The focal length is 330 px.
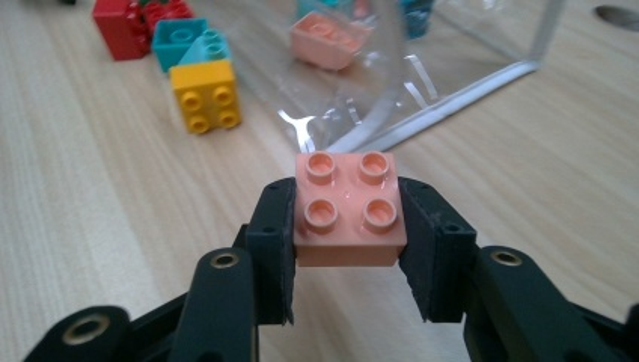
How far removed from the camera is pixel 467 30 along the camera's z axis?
0.899 feet

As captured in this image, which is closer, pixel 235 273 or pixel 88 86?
pixel 235 273

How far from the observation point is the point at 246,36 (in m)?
0.25

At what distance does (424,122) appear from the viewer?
0.647 ft

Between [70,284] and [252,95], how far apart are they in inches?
5.41

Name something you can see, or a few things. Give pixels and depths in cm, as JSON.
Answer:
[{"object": "single brick", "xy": [347, 210], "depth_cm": 8.9}]

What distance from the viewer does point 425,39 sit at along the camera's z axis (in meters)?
0.26

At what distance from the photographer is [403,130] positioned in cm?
19.4

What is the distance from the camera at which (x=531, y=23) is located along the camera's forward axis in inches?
11.38

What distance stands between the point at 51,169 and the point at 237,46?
0.14 m

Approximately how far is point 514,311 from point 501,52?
265 mm

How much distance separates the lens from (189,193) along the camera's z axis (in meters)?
0.16

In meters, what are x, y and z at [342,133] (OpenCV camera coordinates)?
(0.014, -0.028, 0.194)

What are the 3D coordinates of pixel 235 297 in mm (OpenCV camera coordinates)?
(-14, 20, 56)

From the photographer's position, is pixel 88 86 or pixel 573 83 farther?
pixel 573 83

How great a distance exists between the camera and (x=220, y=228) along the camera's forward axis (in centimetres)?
15.4

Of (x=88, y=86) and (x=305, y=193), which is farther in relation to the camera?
(x=88, y=86)

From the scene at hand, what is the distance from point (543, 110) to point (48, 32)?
356 millimetres
